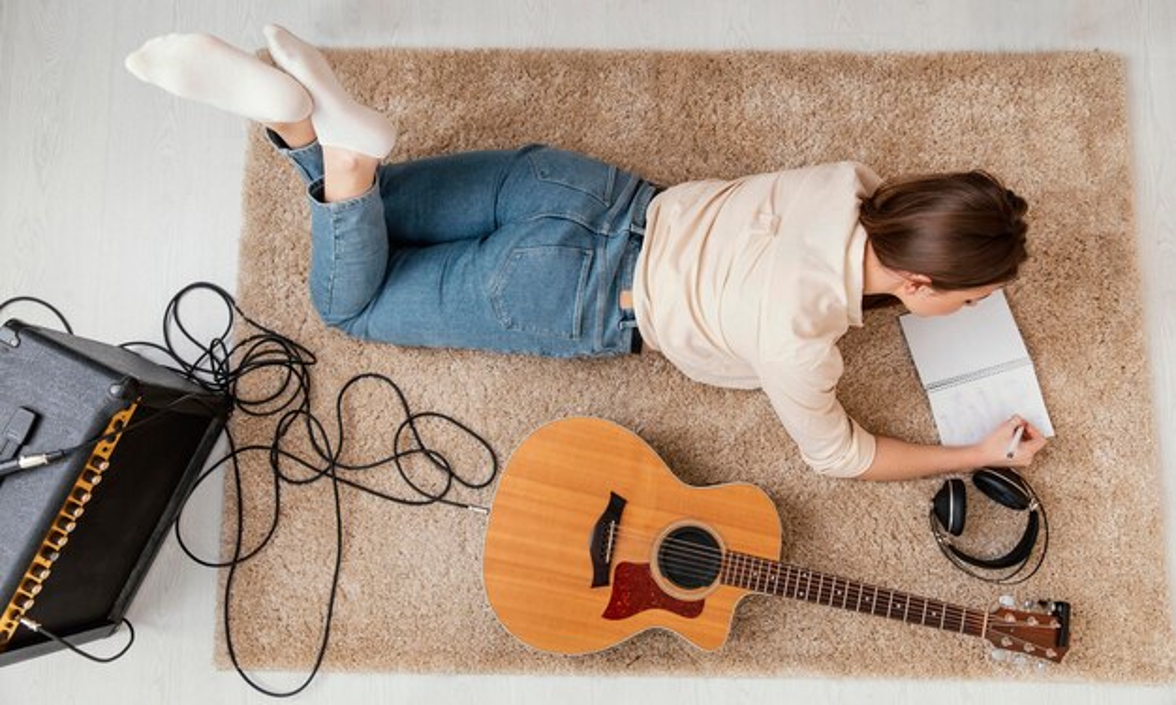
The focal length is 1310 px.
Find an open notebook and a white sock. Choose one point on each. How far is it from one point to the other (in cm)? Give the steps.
Open notebook: at (975, 371), depth ≈ 227.1 cm
White sock: at (220, 78), depth ≈ 191.8 cm
Gap across the image ≈ 128.6 cm
Depth gap = 227.1 - 191.8 = 35.3 cm
Straight-line distance = sqrt(gap across the image^2 + depth gap^2) = sqrt(128.6^2 + 35.3^2) = 133.4 cm
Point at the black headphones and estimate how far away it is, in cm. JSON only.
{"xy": [1000, 495], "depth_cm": 219.4}
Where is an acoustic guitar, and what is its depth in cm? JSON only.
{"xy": [671, 553], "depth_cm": 213.7}
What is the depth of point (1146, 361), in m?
2.307
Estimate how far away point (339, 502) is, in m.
2.283
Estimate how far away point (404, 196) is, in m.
2.175
